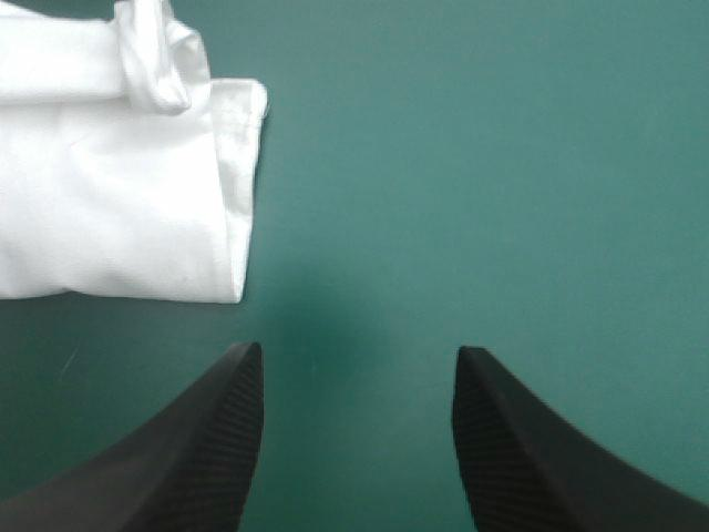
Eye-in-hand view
Operator: i need the depth for the spot at pixel (235, 257)
(Unit: cm) No need to be exact.
Robot: 27cm.
Operator: Work out how far the spot at pixel (606, 452) is from the camera's viewpoint. (Unit: cm) No need to be exact.
Robot: 8cm.
Operator: What is the true 3D distance from the spot at pixel (672, 420) to the spot at pixel (606, 452)? (Unit: cm) No need to be exact.
Robot: 25cm.
Operator: What's the z-distance of the spot at pixel (619, 186) from the camera? (Unit: cm) No need to be exact.
Robot: 30cm.
Operator: Depth of the spot at pixel (672, 420) from the viewer? (Unit: cm) No need to be exact.
Robot: 29cm.
Operator: does the spot at pixel (512, 137) exceed 20cm in distance from the camera
Robot: Yep.
Operator: The spot at pixel (413, 32) to the spot at pixel (619, 186), how far? (Unit: cm) No need to be exact.
Robot: 14cm.
